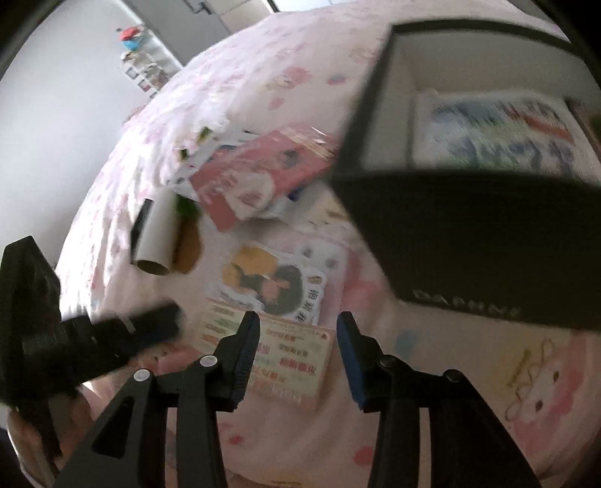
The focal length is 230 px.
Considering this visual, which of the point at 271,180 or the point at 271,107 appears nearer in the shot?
the point at 271,180

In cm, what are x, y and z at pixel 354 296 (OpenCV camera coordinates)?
(4.2, 2.9, 16.4)

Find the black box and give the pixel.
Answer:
(470, 240)

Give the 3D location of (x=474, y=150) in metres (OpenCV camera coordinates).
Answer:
(0.139, -0.084, 0.128)

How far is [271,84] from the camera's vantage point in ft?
1.169

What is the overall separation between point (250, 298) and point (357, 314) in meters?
0.089

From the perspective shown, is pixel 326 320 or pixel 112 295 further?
pixel 112 295

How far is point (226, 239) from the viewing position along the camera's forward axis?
0.232 metres

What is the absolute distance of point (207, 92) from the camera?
48.9 cm

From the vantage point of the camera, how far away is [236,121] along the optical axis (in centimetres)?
33.7

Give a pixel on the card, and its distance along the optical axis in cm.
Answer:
(286, 357), 16.3 cm

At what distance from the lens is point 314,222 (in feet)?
0.651

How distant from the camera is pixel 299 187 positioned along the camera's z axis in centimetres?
20.7

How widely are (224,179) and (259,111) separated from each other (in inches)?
7.32

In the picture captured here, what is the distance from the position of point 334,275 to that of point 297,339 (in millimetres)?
56

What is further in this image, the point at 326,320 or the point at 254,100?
the point at 254,100

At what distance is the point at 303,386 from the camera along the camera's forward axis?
0.151m

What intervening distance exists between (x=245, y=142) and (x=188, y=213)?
11.1 cm

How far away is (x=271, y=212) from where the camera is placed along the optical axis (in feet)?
0.648
